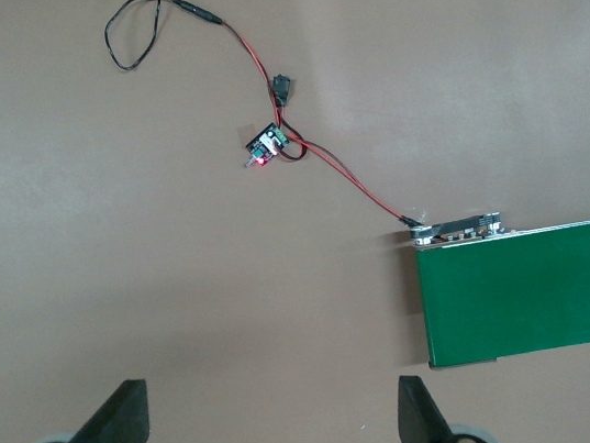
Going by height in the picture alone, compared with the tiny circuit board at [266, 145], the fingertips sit lower.
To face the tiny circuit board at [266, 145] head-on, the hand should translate 3.8 centimeters to the left and 13.4 centimeters up.
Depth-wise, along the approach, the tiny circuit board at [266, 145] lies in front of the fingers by 40.9 centimeters.
